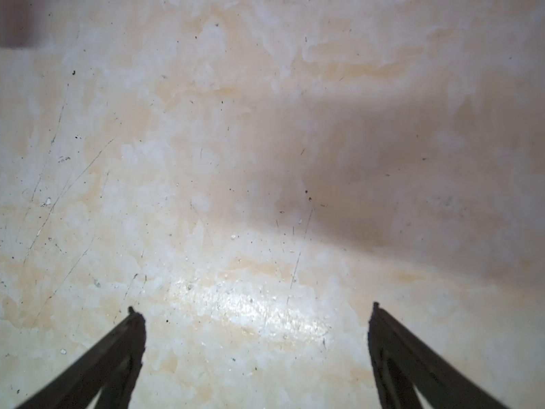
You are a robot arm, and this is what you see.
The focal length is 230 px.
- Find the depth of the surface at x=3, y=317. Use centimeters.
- 23.2 centimeters
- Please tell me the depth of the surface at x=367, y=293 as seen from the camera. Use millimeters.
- 162 millimeters
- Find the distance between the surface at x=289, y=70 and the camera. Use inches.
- 6.5 inches
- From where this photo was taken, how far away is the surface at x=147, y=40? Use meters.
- 0.186 meters
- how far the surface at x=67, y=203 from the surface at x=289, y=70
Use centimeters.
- 23.5 centimeters
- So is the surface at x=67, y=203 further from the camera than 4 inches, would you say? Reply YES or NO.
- YES
